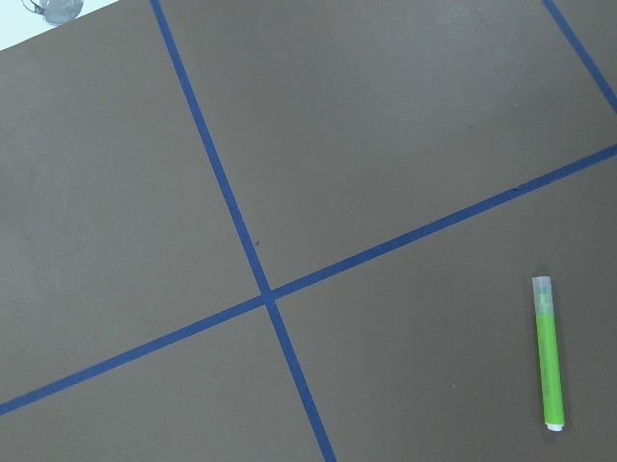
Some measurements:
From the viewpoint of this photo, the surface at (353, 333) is 16.9 in away.
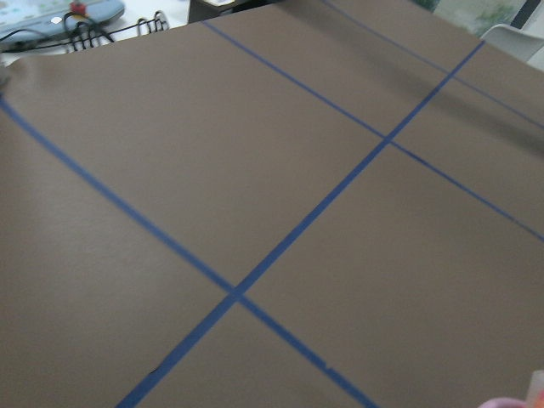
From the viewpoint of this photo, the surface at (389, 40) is 36.3 in away.
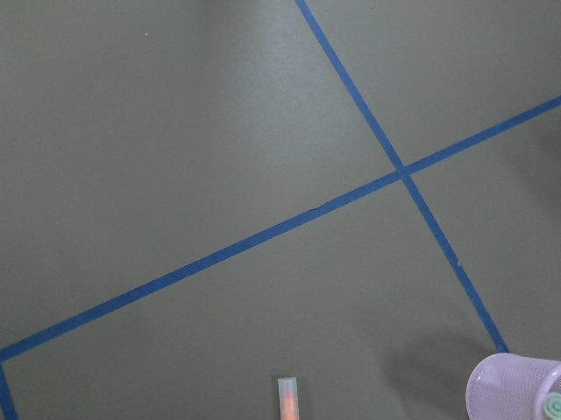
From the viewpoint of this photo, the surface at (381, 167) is 16.1 in away.
